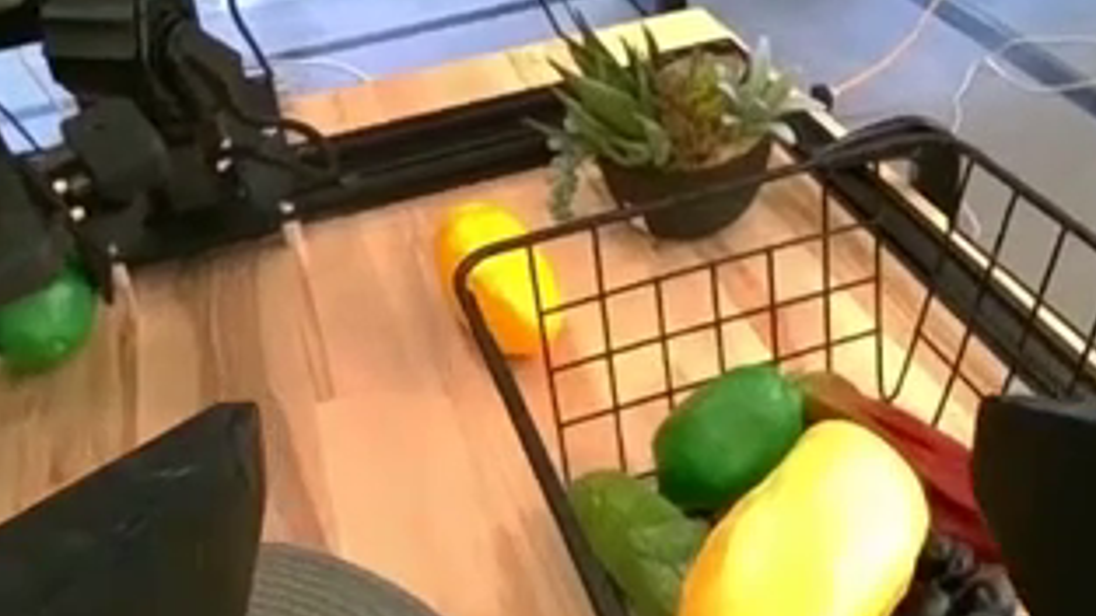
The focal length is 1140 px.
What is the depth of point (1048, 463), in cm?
9.3
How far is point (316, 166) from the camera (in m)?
0.73
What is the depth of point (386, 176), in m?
0.72
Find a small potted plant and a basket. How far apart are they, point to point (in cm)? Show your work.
Small potted plant: at (674, 120), depth ≈ 59.6 cm
Basket: at (905, 271), depth ≈ 59.2 cm
Difference across the image ≈ 14.4 cm
Depth difference = 59.6 - 59.2 = 0.4 cm
Straight-line distance = √(difference across the image² + depth difference²) = √(14.4² + 0.4²) = 14.4 cm
